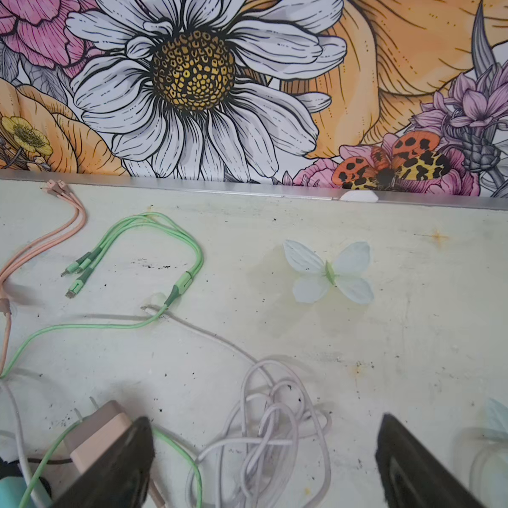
[request] If a pointer moved straight across the picture from right to left, would it pass the salmon lead at (42, 250) before the green lead at (183, 283)?
[reply] no
[request] Would nudging the camera leftward bring the pink charger at (95, 432) closer to the middle of the view?
[reply] yes
[request] If a robot used the pink charger at (95, 432)'s position as its estimate of where the green lead at (183, 283) is, which way would that estimate be off in the image, left or right?
[reply] left
[request] If a fog effect that thickens with distance were added to this image, which of the salmon lead at (42, 250) or the pink charger at (95, 432) would look more washed out?
[reply] the salmon lead
[request] To drag the salmon lead at (42, 250) away from the centre of the photo, which way should it be pulled, left or right?
[reply] left
